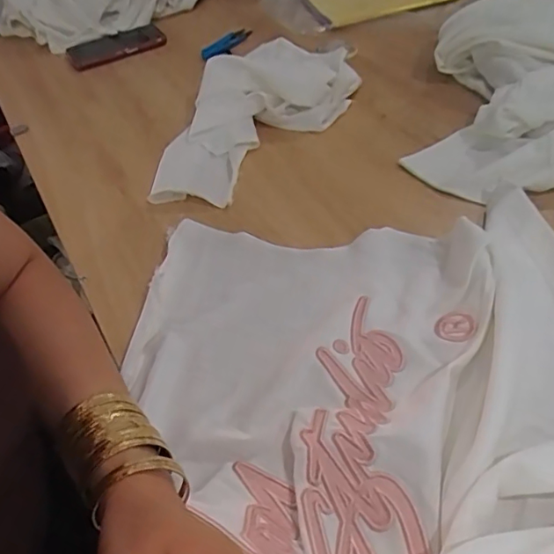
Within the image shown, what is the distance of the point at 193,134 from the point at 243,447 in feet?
1.436

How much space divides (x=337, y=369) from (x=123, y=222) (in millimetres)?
320

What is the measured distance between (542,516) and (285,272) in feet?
0.972

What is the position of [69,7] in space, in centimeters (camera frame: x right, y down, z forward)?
(-38.5, -49.9, 98.4)

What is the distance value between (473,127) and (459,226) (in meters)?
0.191

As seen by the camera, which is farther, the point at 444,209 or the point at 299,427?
the point at 444,209

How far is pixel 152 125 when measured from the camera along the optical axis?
0.765 metres

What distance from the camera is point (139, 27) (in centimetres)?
100.6

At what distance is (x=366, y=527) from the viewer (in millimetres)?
353

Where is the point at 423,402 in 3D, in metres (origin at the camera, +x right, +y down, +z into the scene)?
(0.114, 0.097, 0.412)

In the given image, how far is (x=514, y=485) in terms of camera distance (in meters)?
0.360

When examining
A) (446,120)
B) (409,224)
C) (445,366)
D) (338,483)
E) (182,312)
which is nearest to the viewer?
(338,483)

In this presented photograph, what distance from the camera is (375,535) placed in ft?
1.144

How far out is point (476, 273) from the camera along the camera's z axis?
1.602ft

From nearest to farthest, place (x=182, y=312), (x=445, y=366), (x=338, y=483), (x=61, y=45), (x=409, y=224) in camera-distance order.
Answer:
(x=338, y=483) → (x=445, y=366) → (x=182, y=312) → (x=409, y=224) → (x=61, y=45)

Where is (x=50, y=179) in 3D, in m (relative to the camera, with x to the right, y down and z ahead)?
(-0.296, -0.127, 0.693)

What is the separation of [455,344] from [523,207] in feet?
0.586

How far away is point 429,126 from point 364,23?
13.38 inches

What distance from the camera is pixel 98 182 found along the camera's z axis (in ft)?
2.202

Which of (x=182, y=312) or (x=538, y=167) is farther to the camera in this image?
(x=538, y=167)

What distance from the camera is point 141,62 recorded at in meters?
0.906

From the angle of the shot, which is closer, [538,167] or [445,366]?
[445,366]

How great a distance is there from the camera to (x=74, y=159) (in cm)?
71.9
